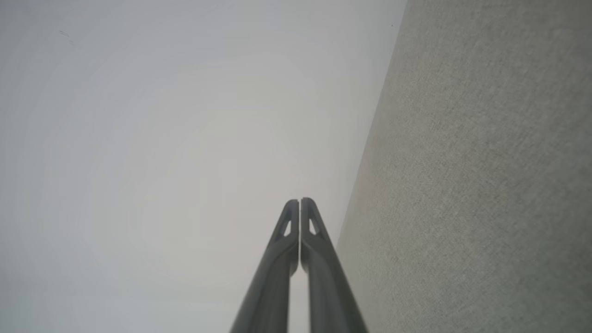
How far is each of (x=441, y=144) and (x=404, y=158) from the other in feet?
0.205

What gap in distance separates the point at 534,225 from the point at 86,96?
655 millimetres

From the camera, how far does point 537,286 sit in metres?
0.118

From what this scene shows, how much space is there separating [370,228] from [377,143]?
132 millimetres

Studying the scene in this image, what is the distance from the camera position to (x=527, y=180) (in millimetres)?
127

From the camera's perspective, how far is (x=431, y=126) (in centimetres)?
21.8

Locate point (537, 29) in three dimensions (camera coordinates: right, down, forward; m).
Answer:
(0.138, -0.078, 0.124)

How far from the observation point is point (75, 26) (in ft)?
1.280

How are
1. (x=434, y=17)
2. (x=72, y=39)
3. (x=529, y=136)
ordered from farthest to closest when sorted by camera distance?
(x=72, y=39) > (x=434, y=17) > (x=529, y=136)

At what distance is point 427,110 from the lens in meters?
0.228

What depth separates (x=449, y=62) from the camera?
0.201m

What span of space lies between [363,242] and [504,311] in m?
0.239

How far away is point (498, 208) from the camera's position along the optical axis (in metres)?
0.143

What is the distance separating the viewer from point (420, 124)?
0.238m

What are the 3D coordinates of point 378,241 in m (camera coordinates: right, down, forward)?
(0.113, 0.103, 0.314)

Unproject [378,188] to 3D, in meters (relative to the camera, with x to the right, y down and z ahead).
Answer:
(0.119, 0.033, 0.334)

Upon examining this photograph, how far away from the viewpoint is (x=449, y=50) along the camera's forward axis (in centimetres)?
20.2

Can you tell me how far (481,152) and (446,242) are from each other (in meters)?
0.078

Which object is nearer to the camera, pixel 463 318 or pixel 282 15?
pixel 463 318

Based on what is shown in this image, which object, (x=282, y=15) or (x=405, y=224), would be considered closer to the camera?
(x=405, y=224)

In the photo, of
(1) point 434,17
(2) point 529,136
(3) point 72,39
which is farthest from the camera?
(3) point 72,39

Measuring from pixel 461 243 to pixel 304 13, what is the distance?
1.446ft

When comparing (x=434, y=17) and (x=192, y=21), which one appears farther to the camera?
(x=192, y=21)
